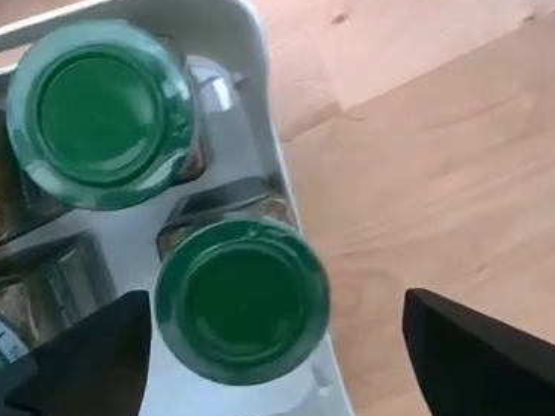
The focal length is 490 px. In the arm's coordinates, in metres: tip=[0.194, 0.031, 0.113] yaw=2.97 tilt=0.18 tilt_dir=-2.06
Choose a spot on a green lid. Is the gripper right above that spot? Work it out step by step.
Green lid: at (242, 285)
Where the gripper would land: (272, 316)
Gap right in the picture ≈ -0.007 m
Gap up in the picture ≈ 0.008 m
Picture right, in the arm's axes = (cos(yaw), sin(yaw)) = (cos(2.97), sin(2.97)) = (-0.985, 0.171)
Picture up, in the arm's axes = (-sin(yaw), cos(yaw)) = (-0.171, -0.985)
Move = gap right * picture right + gap up * picture up = -0.007 * (-0.985, 0.171) + 0.008 * (-0.171, -0.985) = (0.006, -0.009) m
Target = tip + move = (0.194, 0.031) + (0.006, -0.009) = (0.200, 0.022) m
Length of the move = sqrt(0.006^2 + (-0.009)^2) = 0.011 m
Lined up (within 0.02 m)? 0.011 < 0.02, so yes
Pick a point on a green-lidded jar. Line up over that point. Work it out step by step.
Green-lidded jar: at (104, 121)
Where the gripper would land: (272, 316)
Gap right in the picture ≈ -0.038 m
Gap up in the picture ≈ 0.043 m
Picture right, in the arm's axes = (cos(yaw), sin(yaw)) = (cos(2.97), sin(2.97)) = (-0.985, 0.171)
Picture up, in the arm's axes = (-sin(yaw), cos(yaw)) = (-0.171, -0.985)
Move = gap right * picture right + gap up * picture up = -0.038 * (-0.985, 0.171) + 0.043 * (-0.171, -0.985) = (0.030, -0.049) m
Target = tip + move = (0.194, 0.031) + (0.030, -0.049) = (0.224, -0.018) m
Length of the move = sqrt(0.030^2 + (-0.049)^2) = 0.057 m
Lined up already (within 0.02 m)? 0.057 >= 0.02, so no
